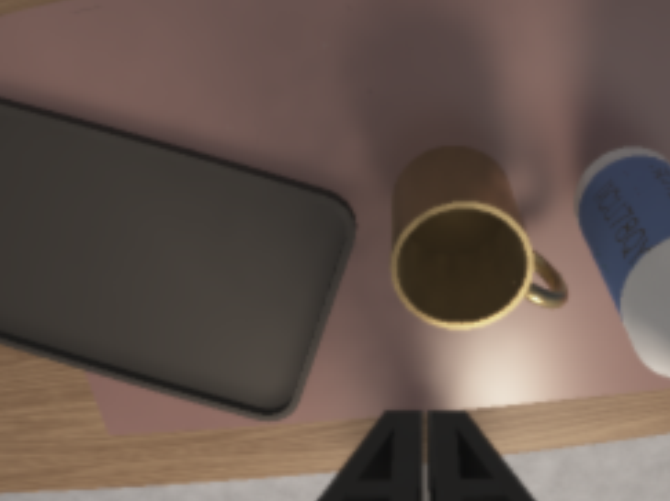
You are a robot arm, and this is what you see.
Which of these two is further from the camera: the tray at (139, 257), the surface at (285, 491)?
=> the surface at (285, 491)
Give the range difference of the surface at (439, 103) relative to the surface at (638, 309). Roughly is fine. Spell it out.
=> eleven centimetres
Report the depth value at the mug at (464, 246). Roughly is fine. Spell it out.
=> forty-eight centimetres
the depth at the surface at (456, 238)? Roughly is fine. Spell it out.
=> forty-eight centimetres
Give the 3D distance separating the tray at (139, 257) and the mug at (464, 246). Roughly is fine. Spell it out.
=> twenty centimetres
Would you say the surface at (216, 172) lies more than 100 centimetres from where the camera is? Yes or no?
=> no
